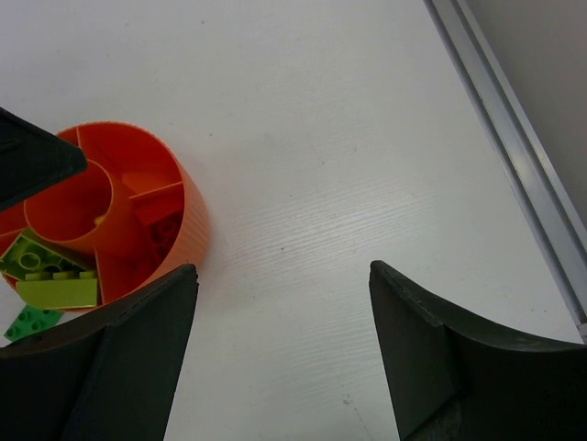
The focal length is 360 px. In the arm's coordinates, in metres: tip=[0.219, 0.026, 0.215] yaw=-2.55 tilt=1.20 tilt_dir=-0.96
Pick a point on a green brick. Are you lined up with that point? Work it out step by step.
Green brick: pixel (33, 321)
Going straight down, the gripper lands at: (300, 311)
Error right in the image ≈ -0.246 m
Error up in the image ≈ -0.008 m
Image right, in the arm's axes = (cos(yaw), sin(yaw)) = (cos(-2.55), sin(-2.55)) = (-0.830, -0.558)
Image up, in the arm's axes = (-sin(yaw), cos(yaw)) = (0.558, -0.830)
Move = error right × image right + error up × image up = -0.246 × (-0.830, -0.558) + (-0.008) × (0.558, -0.830) = (0.200, 0.144) m
New position = tip + move = (0.219, 0.026) + (0.200, 0.144) = (0.419, 0.170) m
Distance to move = √(0.200² + 0.144²) = 0.246 m
Lined up (within 0.02 m)? 0.246 ≥ 0.02, so no
